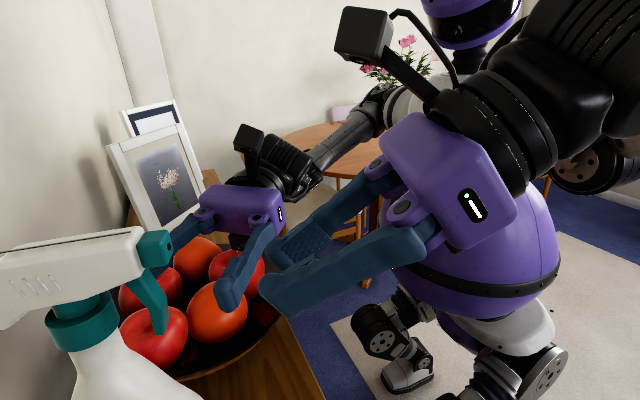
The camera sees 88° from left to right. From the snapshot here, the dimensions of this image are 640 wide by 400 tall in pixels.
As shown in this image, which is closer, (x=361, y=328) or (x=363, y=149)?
(x=361, y=328)

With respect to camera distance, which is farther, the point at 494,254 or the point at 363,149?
the point at 363,149

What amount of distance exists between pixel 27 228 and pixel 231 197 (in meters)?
0.23

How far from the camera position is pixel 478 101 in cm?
15.4

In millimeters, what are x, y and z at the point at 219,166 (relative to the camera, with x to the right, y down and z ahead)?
(-690, -230, 2265)

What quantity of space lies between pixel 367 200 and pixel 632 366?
66.29 inches

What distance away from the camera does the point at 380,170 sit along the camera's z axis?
207 mm

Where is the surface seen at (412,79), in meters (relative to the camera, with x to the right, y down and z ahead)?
(0.048, -0.062, 0.170)

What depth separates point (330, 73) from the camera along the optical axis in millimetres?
2343

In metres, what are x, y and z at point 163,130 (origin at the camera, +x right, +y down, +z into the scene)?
(-0.329, -0.146, 0.693)

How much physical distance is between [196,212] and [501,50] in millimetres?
297

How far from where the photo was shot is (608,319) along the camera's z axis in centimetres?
147.3

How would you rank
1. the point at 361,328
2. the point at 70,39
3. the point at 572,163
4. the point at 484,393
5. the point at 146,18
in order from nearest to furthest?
the point at 572,163
the point at 70,39
the point at 484,393
the point at 361,328
the point at 146,18

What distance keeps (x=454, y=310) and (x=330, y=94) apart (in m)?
1.99

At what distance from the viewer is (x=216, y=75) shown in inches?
80.69

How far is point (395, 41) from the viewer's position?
96.70 inches

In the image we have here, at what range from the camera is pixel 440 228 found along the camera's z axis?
0.16 m

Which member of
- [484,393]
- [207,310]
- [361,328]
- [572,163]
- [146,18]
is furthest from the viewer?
[146,18]

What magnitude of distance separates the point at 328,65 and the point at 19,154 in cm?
216.8

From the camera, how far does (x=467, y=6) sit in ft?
1.69

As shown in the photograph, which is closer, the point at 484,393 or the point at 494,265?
the point at 494,265

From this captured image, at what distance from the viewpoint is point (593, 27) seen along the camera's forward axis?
144 mm

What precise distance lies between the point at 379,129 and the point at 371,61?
2.231 ft
